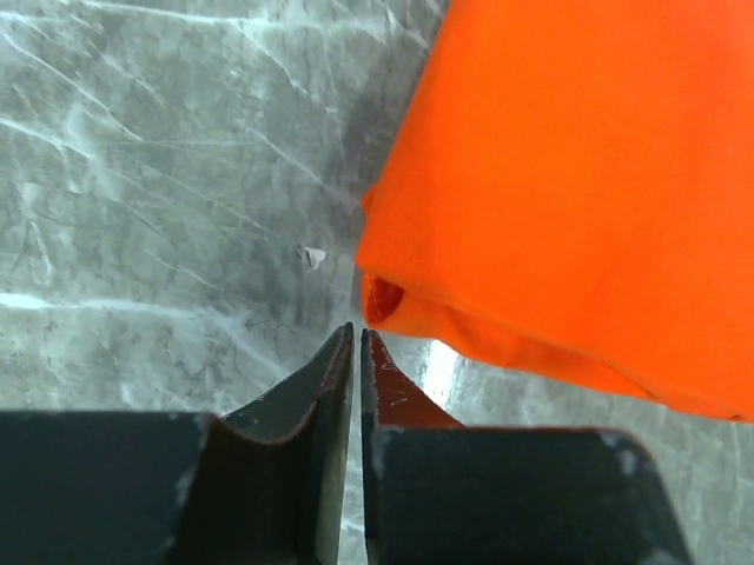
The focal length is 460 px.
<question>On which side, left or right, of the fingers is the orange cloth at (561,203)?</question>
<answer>right</answer>
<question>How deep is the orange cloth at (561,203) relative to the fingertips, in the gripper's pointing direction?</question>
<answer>54mm in the pointing direction.</answer>
